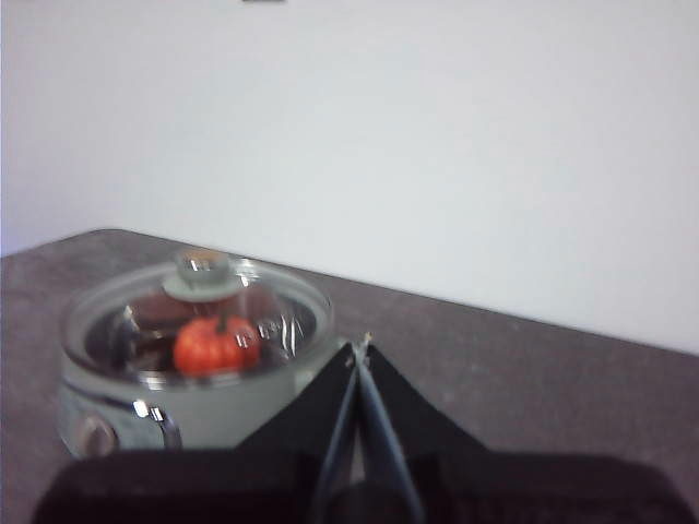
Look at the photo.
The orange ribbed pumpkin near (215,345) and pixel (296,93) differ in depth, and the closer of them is the orange ribbed pumpkin near (215,345).
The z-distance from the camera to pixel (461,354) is 688 millimetres.
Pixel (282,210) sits 913 millimetres from the camera.
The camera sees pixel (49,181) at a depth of 1085 millimetres.
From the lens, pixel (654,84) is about 633 millimetres away.
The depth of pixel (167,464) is 55 millimetres.
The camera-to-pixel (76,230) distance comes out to 1106 millimetres.
